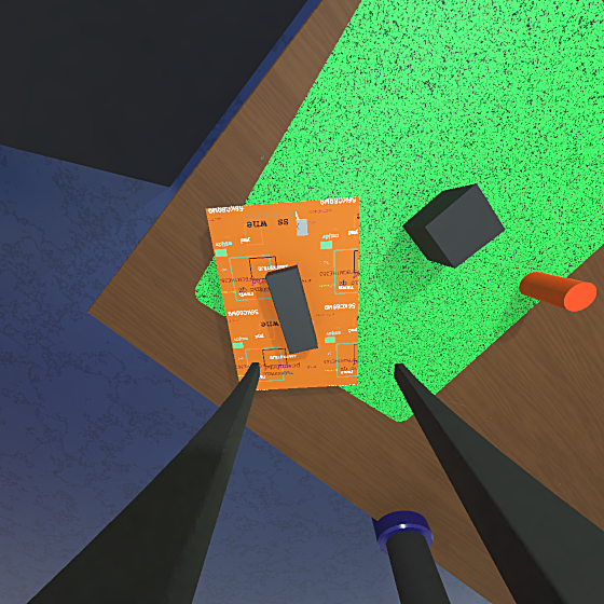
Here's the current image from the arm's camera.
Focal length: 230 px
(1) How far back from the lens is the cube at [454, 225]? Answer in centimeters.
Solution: About 18.7 cm
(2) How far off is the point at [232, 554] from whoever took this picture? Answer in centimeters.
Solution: About 156.0 cm
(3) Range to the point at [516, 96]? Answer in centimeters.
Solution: About 19.7 cm
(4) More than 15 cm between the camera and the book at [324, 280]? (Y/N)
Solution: Y
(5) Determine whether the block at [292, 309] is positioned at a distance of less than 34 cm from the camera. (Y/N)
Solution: Y
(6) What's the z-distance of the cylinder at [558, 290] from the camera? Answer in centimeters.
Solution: About 21.4 cm
